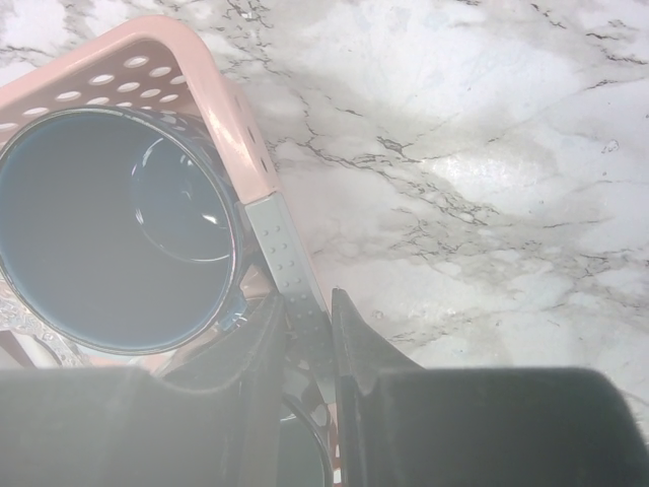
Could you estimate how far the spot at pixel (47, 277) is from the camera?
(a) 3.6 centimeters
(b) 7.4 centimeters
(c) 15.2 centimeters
(c) 15.2 centimeters
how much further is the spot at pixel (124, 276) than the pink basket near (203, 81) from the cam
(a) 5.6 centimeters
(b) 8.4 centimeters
(a) 5.6 centimeters
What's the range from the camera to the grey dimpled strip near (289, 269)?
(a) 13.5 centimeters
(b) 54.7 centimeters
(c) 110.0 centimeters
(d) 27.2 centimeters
(a) 13.5 centimeters
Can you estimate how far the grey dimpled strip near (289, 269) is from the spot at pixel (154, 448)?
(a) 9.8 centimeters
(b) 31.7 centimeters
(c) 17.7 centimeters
(a) 9.8 centimeters
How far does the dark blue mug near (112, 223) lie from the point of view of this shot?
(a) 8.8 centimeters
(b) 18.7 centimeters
(b) 18.7 centimeters
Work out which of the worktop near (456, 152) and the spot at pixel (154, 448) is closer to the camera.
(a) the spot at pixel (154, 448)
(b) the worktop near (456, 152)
(a) the spot at pixel (154, 448)
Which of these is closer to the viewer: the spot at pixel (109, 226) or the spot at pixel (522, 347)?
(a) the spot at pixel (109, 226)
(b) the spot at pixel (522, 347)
(a) the spot at pixel (109, 226)
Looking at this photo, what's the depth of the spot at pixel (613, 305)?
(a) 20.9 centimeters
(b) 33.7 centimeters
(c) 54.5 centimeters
(a) 20.9 centimeters
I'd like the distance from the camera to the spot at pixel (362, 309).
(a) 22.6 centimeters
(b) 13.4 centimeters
(a) 22.6 centimeters
